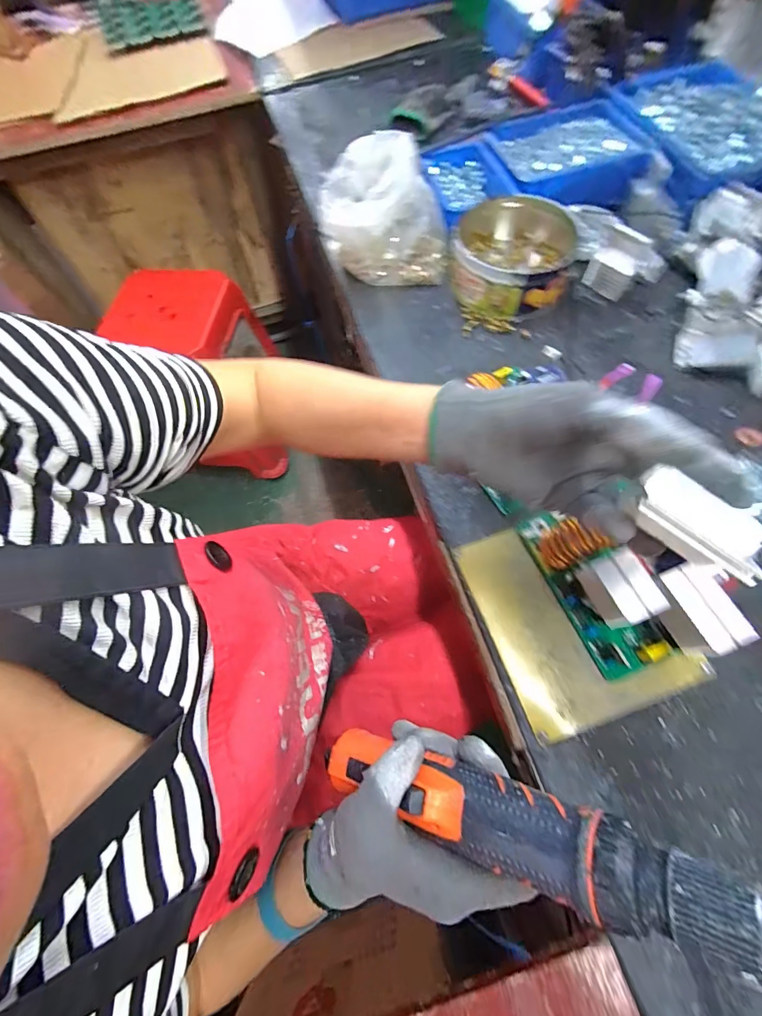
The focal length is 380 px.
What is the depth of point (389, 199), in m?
0.460
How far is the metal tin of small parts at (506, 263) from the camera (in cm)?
48.9
